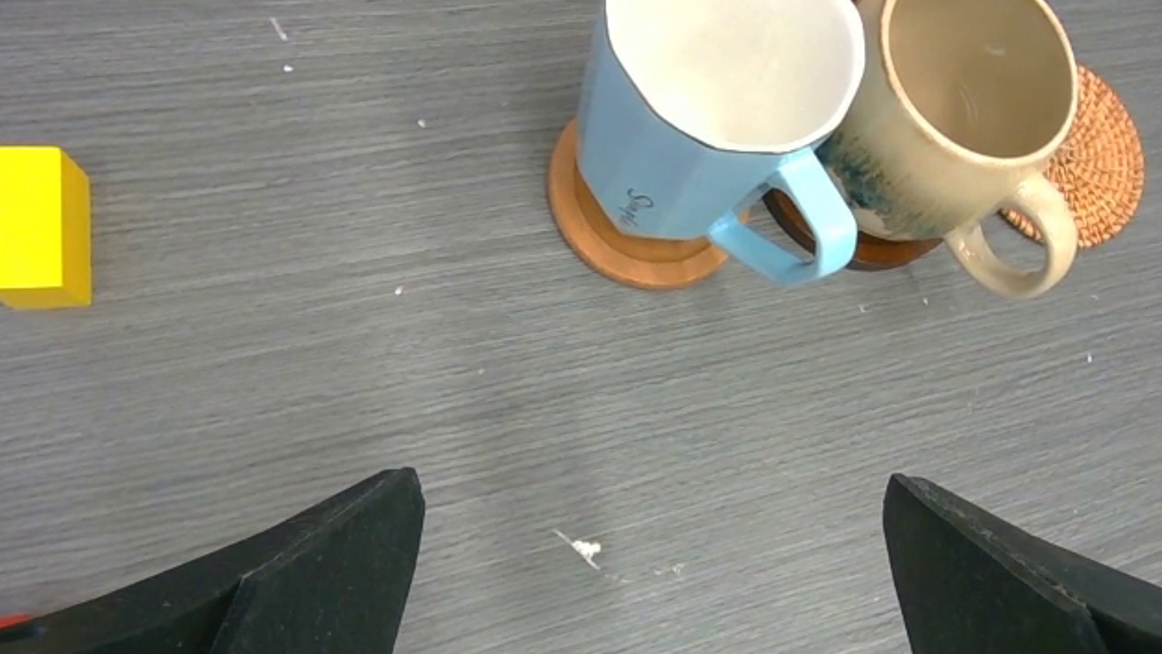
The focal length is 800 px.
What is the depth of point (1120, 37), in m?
0.44
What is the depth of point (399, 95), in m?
0.33
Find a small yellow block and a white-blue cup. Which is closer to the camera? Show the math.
Small yellow block: at (30, 183), depth ≈ 26.8 cm
White-blue cup: at (726, 52), depth ≈ 24.0 cm
Compare the depths: 24.0 < 26.8
Closer: white-blue cup
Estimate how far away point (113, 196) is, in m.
0.30
